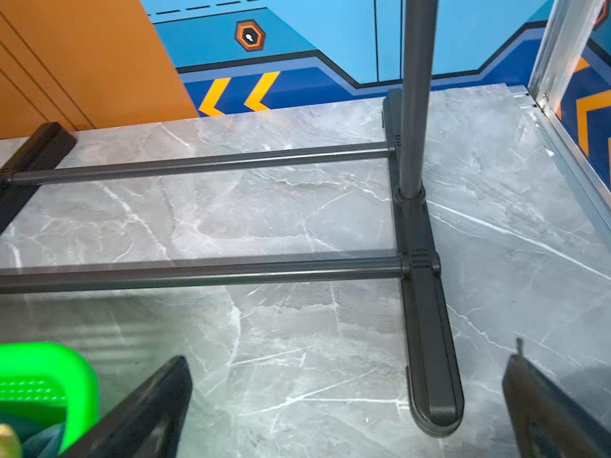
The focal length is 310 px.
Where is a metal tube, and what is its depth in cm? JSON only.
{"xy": [376, 149], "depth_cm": 40.3}
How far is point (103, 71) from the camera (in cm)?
50.4
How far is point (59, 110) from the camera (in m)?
0.552
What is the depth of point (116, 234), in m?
0.402
